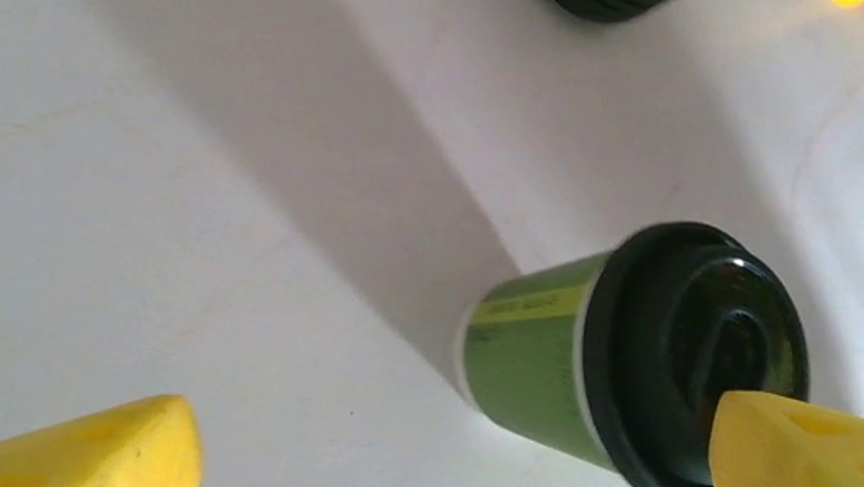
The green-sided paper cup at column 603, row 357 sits 11.2 centimeters from the gripper's fingertips.
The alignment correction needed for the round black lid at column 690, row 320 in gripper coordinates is 6.9 centimeters right and 4.9 centimeters down.
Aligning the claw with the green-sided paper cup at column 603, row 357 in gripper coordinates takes 4.4 centimeters right and 5.9 centimeters down.
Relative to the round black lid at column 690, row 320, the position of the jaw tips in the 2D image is lower.
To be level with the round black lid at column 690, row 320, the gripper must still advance 8.8 centimeters.
